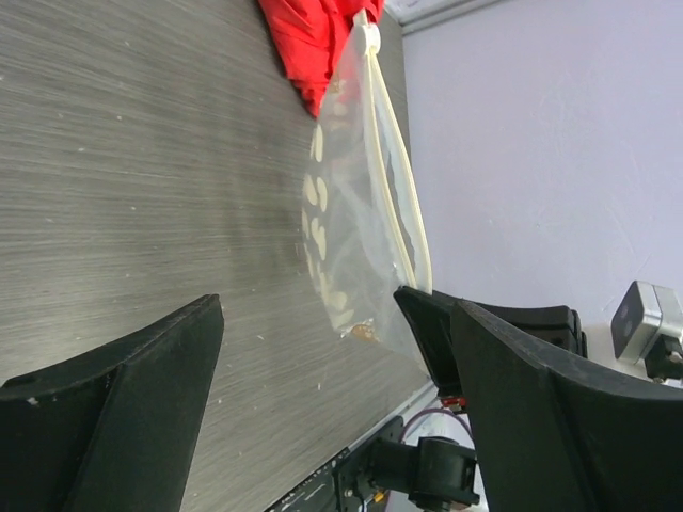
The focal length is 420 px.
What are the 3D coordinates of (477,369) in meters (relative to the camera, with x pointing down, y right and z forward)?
(0.032, 0.039, 0.120)

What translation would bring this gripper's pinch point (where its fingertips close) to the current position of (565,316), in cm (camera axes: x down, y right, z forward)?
(2.3, 15.5, 13.4)

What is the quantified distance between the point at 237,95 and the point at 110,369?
404mm

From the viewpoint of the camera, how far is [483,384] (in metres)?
0.115

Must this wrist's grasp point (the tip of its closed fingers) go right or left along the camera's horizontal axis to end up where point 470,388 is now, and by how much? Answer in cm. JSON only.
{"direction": "right", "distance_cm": 4.1}

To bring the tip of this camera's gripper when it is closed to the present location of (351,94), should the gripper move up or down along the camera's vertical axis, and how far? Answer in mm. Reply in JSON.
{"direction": "up", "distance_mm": 121}

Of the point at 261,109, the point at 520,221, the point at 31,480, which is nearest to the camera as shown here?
the point at 31,480

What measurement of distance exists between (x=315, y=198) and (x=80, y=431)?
292 millimetres

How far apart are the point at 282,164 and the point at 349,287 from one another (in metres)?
0.209

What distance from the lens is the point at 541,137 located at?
74.9 cm

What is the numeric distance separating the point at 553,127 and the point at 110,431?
827mm

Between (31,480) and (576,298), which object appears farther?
(576,298)

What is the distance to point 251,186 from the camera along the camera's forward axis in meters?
0.440

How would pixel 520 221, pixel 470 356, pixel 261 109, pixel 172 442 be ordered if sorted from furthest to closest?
pixel 520 221, pixel 261 109, pixel 470 356, pixel 172 442

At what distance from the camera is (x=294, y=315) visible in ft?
1.597

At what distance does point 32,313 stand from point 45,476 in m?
0.252

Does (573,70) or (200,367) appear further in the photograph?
(573,70)

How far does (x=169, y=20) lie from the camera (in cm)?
36.5

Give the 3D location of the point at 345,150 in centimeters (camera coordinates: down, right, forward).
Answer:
(-7.5, 0.2, 29.3)

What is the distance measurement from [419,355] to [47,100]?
0.318 m

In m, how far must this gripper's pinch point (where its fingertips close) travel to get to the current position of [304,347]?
0.363

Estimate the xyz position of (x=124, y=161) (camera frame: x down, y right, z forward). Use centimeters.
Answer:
(-7.5, -16.9, 32.3)

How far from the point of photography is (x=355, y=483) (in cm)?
56.1

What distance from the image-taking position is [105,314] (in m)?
0.303

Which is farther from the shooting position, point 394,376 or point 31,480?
point 394,376

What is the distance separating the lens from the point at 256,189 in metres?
0.448

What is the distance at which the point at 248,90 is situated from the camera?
444 mm
